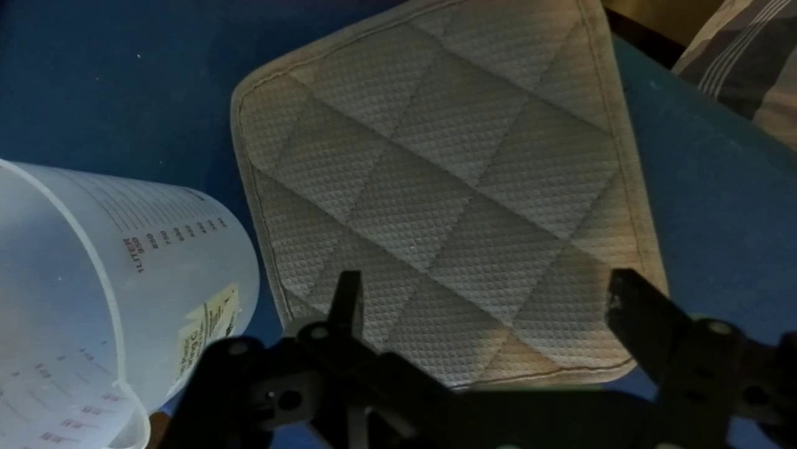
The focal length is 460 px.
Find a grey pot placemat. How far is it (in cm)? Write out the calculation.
Pixel: (436, 194)
Opposite edges: (259, 247), (640, 161)
Apparent span = sqrt((640 - 259)^2 + (247 - 161)^2) = 391 px
True span ≈ 21.5 cm
Depth = focal length * true span / apparent span = 460 * 21.5 / 391 = 25.3 cm
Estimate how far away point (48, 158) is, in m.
0.315
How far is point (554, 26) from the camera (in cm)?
22.4
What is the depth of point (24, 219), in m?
0.232
